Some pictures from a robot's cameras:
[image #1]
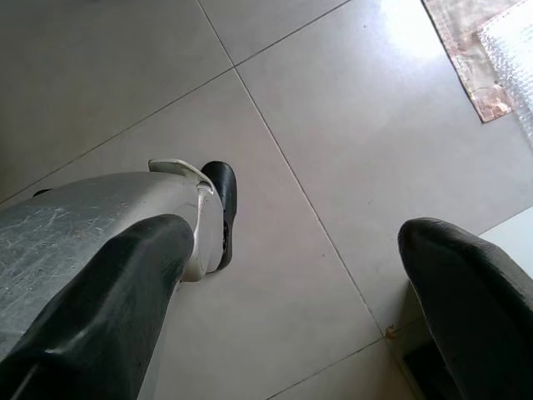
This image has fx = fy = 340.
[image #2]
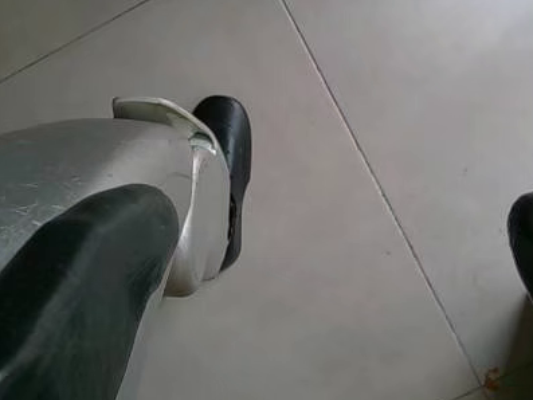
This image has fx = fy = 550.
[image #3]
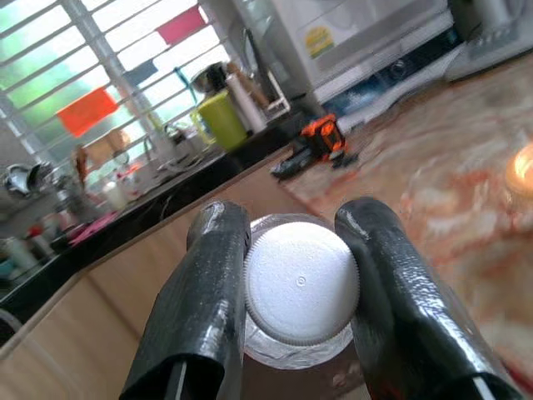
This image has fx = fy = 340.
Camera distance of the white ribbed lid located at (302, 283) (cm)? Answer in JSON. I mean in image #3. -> {"value_cm": 8.0}
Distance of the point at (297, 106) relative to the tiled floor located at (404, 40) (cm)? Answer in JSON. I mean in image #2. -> {"value_cm": 14.4}
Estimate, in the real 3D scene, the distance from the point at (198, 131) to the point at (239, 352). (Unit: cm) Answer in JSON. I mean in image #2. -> {"value_cm": 38.1}
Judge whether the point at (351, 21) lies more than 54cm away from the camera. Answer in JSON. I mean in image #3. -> {"value": true}
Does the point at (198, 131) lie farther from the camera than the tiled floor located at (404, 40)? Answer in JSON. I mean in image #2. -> {"value": false}
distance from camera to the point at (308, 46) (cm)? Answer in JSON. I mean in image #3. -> {"value_cm": 107.5}
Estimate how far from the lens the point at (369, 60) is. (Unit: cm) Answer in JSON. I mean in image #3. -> {"value_cm": 111.5}
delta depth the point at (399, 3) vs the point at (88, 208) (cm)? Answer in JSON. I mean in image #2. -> {"value_cm": 51.4}
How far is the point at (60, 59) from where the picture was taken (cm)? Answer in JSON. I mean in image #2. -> {"value_cm": 62.5}
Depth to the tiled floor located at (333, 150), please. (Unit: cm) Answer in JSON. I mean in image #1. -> {"value_cm": 63.1}
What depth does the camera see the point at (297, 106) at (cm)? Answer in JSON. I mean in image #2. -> {"value_cm": 62.3}
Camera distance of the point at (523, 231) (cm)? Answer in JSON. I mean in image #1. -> {"value_cm": 59.0}
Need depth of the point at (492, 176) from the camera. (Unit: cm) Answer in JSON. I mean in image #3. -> {"value_cm": 37.3}
